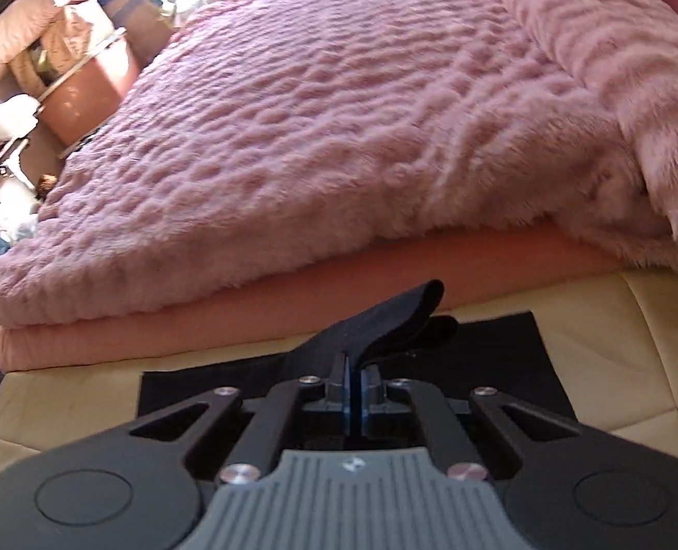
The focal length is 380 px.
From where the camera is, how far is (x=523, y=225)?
0.39 m

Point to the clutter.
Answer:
[51, 53]

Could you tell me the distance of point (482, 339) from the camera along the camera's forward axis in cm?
33.8

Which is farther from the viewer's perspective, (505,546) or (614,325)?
(614,325)

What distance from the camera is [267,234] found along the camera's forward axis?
0.41 meters

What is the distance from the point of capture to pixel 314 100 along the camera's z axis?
58.1 cm

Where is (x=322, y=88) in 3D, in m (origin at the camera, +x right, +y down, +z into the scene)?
(-0.031, -0.317, 0.601)

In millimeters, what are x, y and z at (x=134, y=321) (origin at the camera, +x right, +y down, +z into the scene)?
(-299, 68, 504)

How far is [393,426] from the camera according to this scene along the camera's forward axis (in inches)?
3.55

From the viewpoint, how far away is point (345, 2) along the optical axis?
38.06 inches

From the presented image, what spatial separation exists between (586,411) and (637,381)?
2.36 inches

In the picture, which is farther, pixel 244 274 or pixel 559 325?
pixel 244 274

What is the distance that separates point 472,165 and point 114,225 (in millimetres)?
496

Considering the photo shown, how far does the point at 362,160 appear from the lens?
40.7 centimetres

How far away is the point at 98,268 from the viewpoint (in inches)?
18.36

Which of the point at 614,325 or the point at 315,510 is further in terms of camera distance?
the point at 614,325

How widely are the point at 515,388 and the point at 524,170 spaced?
20.4cm

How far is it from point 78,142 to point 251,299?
1.81 m
